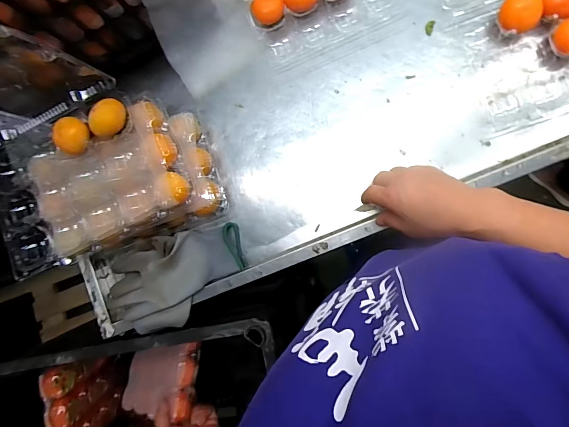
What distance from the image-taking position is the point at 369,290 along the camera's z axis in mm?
270

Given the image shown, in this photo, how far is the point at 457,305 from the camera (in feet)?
0.665

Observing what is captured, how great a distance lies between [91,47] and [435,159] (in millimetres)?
512

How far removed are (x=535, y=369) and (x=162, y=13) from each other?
54.4cm

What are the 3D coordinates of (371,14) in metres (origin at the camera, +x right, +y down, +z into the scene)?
(0.131, -0.299, 0.497)

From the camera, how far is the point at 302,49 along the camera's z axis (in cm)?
51.9

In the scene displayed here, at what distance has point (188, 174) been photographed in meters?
0.479

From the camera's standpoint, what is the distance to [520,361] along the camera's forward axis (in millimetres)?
158

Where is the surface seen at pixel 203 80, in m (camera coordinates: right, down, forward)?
(-0.127, -0.211, 0.549)

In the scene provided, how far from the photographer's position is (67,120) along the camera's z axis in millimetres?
449

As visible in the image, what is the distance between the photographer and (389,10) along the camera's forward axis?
19.35 inches

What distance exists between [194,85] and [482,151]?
0.443 metres

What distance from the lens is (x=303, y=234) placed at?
0.527 metres

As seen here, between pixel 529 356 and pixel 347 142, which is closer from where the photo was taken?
pixel 529 356

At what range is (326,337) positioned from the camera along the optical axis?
0.269 m

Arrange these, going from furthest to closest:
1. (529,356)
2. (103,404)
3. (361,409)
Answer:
(103,404) → (361,409) → (529,356)

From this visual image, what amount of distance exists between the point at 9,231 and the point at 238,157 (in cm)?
31.3

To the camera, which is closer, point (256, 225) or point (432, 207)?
point (432, 207)

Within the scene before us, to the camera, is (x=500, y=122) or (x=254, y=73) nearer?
(x=500, y=122)

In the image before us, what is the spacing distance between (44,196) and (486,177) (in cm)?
58.7

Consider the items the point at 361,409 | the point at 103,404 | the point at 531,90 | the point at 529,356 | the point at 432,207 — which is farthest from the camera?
the point at 103,404

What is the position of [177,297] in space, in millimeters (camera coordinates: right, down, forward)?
(-151, 119, 527)

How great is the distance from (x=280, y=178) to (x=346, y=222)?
11.9cm
